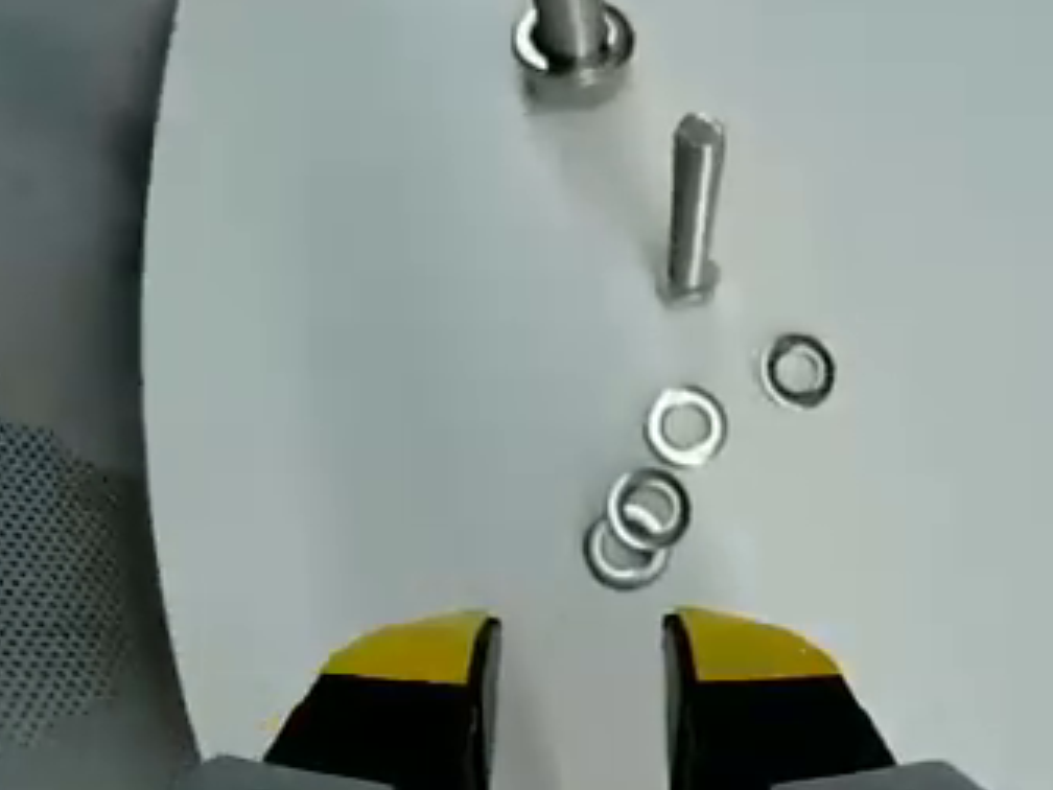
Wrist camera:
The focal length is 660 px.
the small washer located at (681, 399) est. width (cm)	1.9
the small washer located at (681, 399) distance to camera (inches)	6.2
